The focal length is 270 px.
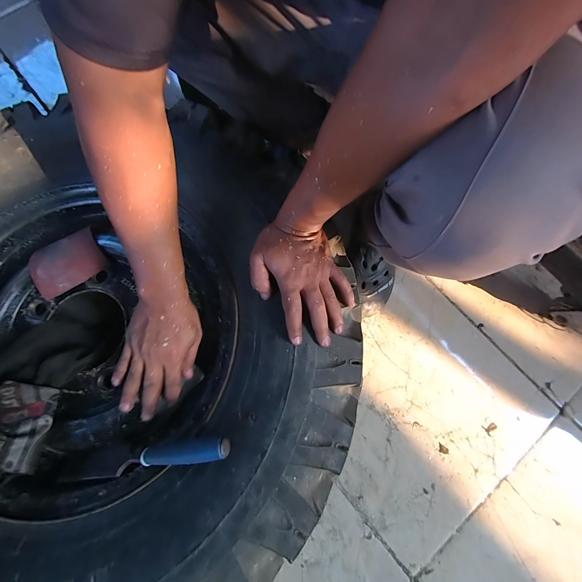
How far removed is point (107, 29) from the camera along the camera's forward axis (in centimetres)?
19.1

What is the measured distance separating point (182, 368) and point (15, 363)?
0.735ft

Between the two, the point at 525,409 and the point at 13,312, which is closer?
the point at 13,312

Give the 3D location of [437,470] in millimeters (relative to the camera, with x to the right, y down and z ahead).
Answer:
(264, 322, 501)

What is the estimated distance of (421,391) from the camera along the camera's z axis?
52.8 cm

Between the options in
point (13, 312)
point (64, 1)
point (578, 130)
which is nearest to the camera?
point (578, 130)

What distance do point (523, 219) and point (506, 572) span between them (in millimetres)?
641

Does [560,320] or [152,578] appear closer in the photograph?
[152,578]

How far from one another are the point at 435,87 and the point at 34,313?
0.553m

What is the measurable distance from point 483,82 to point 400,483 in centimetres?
58.3

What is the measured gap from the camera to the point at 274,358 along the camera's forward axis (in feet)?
1.115

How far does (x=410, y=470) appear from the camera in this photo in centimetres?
50.0

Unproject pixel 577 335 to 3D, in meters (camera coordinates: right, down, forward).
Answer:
(0.570, 0.087, 0.547)

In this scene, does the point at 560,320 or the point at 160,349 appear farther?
the point at 560,320

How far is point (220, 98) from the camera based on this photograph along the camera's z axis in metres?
0.415

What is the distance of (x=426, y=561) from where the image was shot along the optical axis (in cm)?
47.6

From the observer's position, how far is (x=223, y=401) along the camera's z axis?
0.350 m

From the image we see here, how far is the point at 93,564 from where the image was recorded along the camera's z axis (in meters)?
0.298

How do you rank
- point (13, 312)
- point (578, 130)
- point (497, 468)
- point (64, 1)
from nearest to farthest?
1. point (578, 130)
2. point (64, 1)
3. point (13, 312)
4. point (497, 468)

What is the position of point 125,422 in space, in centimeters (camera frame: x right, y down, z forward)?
(-22.0, 17.4, 36.8)

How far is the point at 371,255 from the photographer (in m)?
0.511

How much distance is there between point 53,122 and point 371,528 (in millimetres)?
844

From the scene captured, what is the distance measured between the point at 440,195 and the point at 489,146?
0.108 feet
